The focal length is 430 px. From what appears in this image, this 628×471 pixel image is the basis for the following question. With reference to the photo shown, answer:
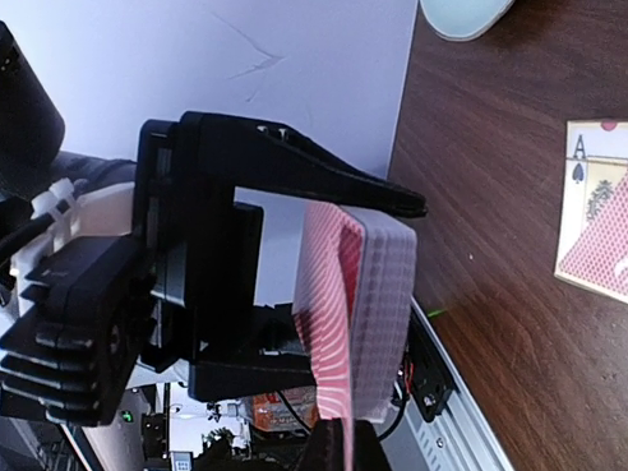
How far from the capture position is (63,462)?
400.0 centimetres

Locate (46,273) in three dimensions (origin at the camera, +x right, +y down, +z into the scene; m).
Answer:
(-0.059, 0.009, 0.083)

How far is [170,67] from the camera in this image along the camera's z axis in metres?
0.471

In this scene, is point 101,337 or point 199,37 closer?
point 101,337

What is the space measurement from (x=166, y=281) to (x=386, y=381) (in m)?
0.084

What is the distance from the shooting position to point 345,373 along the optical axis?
107mm

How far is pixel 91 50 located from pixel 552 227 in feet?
1.670

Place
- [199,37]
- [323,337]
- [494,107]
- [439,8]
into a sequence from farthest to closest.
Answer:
1. [199,37]
2. [439,8]
3. [494,107]
4. [323,337]

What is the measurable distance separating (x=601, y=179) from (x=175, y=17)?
0.456m

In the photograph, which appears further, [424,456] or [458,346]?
[424,456]

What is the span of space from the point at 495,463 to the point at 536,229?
20.0cm

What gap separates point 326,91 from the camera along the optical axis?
51.9 cm

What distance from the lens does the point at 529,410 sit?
0.897 feet

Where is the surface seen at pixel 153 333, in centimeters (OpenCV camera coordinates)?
(-6.2, 3.9, 15.8)

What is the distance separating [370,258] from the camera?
112 millimetres

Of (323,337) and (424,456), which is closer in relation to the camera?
(323,337)

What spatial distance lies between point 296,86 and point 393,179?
165 millimetres

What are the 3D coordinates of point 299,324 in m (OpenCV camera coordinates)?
(-0.006, 0.034, 0.161)

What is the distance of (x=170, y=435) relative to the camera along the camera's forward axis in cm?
352.0

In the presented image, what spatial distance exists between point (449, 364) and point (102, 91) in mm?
498

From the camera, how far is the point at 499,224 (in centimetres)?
31.3

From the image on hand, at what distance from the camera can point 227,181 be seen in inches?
5.67

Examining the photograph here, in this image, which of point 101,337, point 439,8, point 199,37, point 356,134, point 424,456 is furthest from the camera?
point 356,134
